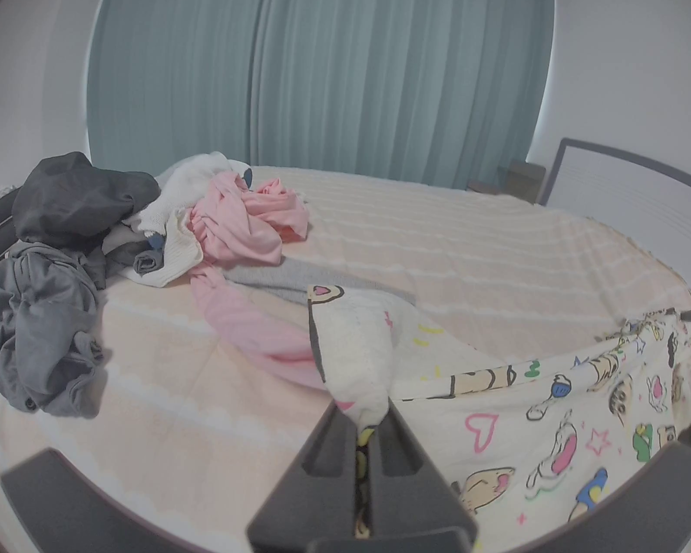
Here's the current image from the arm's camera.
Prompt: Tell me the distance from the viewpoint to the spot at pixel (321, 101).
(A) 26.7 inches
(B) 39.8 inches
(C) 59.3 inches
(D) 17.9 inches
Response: B

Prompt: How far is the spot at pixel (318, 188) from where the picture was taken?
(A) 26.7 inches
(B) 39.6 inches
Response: A

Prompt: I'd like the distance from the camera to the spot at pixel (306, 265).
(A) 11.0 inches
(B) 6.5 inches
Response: A

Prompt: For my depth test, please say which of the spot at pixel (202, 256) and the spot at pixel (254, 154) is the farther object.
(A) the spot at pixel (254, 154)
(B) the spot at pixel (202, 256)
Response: A

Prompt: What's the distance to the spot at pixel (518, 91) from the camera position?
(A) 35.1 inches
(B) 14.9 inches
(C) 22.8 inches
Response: A

